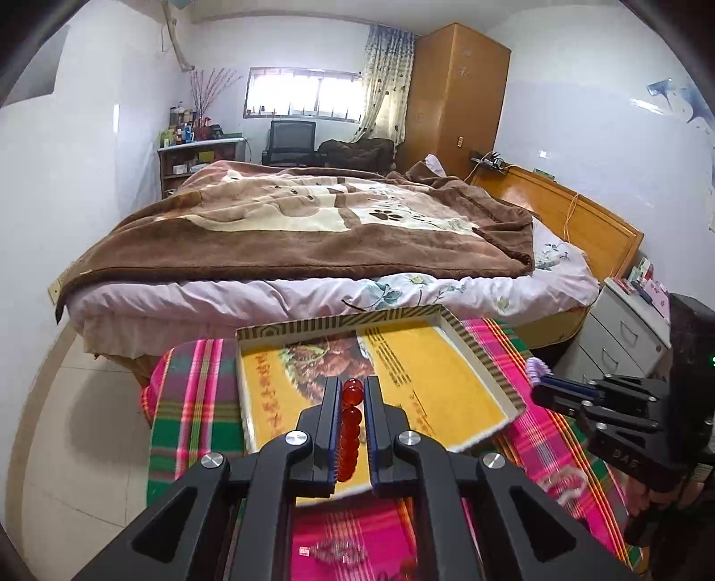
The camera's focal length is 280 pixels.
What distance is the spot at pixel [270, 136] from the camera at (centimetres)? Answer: Roughly 204.7 centimetres.
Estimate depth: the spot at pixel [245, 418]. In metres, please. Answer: Close to 0.251 metres.
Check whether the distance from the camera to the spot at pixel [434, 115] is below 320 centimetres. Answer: yes
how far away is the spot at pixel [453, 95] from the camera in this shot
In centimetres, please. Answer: Depth: 149.1 centimetres.
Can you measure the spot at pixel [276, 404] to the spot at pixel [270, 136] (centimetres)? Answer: Around 253.9 centimetres.
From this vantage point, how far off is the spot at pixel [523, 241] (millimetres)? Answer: That's 1039 millimetres.
